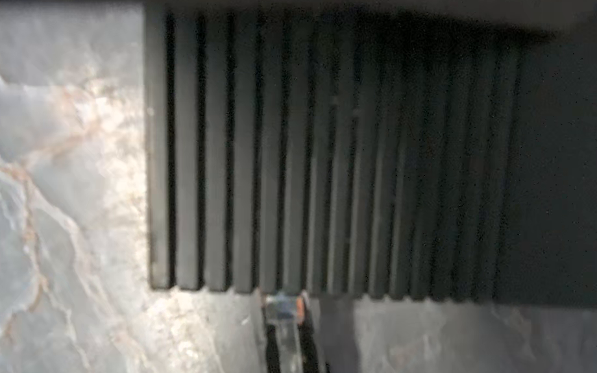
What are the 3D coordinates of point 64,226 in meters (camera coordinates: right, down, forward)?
(-0.049, 0.008, 0.092)

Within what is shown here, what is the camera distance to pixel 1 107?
0.301 ft

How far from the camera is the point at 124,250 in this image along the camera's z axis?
9.1cm

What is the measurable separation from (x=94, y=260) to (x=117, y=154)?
22 millimetres

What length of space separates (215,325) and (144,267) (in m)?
0.02

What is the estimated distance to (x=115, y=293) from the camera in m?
0.09

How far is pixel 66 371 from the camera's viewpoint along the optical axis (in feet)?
0.30

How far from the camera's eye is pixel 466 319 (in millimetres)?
88

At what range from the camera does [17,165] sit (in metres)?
0.09

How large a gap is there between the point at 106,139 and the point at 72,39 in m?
0.02

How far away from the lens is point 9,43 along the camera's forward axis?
91mm

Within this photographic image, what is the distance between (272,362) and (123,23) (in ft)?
0.22

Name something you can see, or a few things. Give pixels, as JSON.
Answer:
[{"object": "plug", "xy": [290, 362]}, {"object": "switch", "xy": [329, 167]}]

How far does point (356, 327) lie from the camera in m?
0.09

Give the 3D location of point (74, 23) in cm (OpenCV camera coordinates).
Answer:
(-4.4, -2.9, 9.0)
